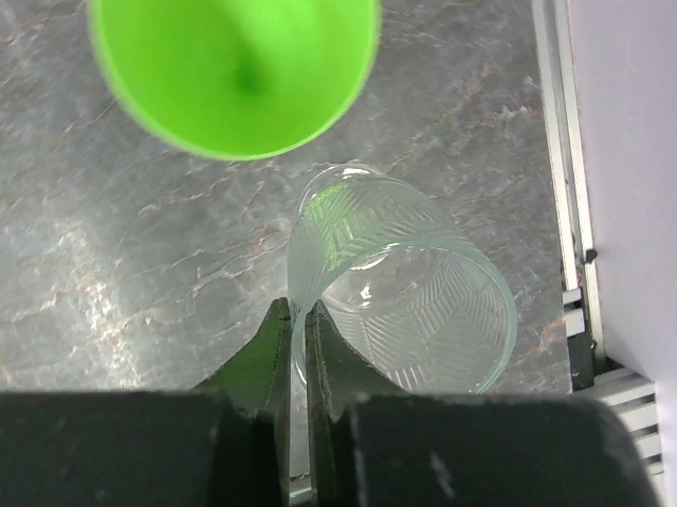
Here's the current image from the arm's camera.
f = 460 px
Question: the point at (129, 60) vs the point at (12, 386), which is further away
Answer: point at (12, 386)

Question: Which is nearest the camera out of the point at (44, 38) and the point at (495, 430)?
Answer: point at (495, 430)

Question: Tell me the depth offset from the point at (105, 428) to the point at (590, 374). Answer in cm.
Answer: 37.3

Question: Using depth, how far is the point at (590, 374) from the point at (617, 466) in cm?
Answer: 42.9

Question: Find the depth of the point at (617, 466). Answer in cm.
Answer: 3.2

Question: Now find how far the point at (44, 38) is from the point at (105, 428). Answer in cm.
Answer: 31.7

